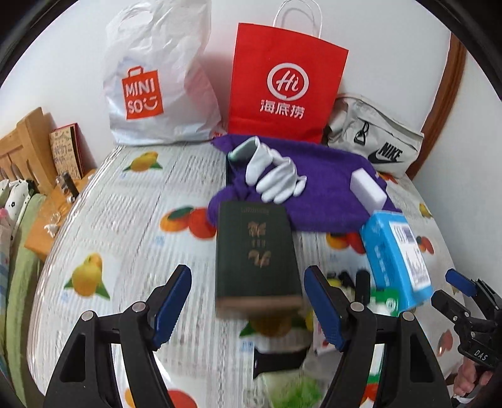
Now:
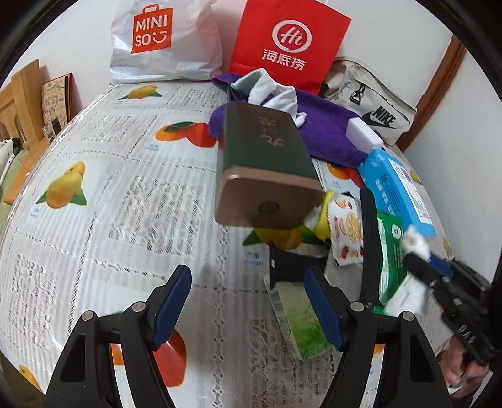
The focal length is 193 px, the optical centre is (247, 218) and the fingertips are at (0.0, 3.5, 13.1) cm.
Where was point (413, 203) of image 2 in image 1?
[409, 271]
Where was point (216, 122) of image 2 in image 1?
[213, 213]
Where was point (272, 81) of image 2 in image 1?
[268, 152]
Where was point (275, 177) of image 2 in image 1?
[257, 303]
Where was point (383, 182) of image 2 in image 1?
[382, 250]
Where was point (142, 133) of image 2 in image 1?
[148, 220]
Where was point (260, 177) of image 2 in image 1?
[244, 306]
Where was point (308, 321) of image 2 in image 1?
[285, 396]
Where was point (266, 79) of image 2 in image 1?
[261, 153]
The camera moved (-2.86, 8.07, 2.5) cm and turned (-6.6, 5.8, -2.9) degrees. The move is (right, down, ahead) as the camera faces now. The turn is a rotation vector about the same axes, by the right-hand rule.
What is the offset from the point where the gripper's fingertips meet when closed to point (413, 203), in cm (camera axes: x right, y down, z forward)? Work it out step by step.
In image 1: (409, 271)
Lens distortion: too large to triangulate
Depth ≈ 19.2 cm
Right of the camera ≈ 22.8 cm
Down from the camera ≈ -2.1 cm
From the fingertips = (right, down, depth) - fingertips = (22.8, -2.1, 19.2) - (0.0, 3.5, 13.1) = (22.8, -5.6, 6.1) cm
Between the fingers? no
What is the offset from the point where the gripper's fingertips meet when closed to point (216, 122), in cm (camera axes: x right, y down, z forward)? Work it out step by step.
In image 1: (213, 213)
Lens distortion: too large to triangulate
Depth ≈ 21.4 cm
Right of the camera ≈ -3.9 cm
Down from the camera ≈ -11.7 cm
From the fingertips = (right, down, depth) - fingertips = (-3.9, -11.7, 21.4) - (0.0, 3.5, 13.1) = (-3.9, -15.2, 8.3) cm
Between the fingers? no
